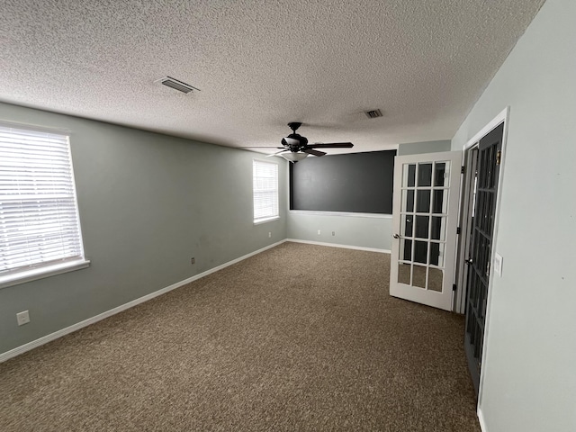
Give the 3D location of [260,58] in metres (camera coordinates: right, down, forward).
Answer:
(-0.17, -0.96, 1.41)

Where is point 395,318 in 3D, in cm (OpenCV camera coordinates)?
(129, 123, 276)

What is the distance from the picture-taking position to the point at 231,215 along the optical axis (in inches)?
186

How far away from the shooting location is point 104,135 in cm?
276

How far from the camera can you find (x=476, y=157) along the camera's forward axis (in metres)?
2.42

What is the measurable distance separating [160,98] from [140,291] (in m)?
2.61

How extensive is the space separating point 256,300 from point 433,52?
3.15 meters

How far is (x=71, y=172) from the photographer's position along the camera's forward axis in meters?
2.53

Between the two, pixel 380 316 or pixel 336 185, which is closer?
pixel 380 316

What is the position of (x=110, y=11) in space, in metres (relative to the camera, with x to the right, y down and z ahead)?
(-0.78, -0.89, 1.01)

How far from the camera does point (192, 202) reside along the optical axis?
12.8ft

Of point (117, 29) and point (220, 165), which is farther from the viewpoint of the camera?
point (220, 165)

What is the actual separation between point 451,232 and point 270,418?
2702 millimetres

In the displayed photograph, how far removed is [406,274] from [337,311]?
5.15ft

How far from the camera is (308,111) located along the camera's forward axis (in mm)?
2395

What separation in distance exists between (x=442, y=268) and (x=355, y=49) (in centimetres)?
277

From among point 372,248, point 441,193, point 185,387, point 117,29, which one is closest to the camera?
point 117,29

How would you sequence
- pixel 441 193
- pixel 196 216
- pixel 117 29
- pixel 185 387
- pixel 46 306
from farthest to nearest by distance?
pixel 196 216 → pixel 441 193 → pixel 46 306 → pixel 185 387 → pixel 117 29

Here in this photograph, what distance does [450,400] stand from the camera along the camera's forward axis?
170cm

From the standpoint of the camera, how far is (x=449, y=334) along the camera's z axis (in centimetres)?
245

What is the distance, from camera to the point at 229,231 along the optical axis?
4.68 meters

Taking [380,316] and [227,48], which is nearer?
[227,48]

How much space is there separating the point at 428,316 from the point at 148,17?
3.61 metres
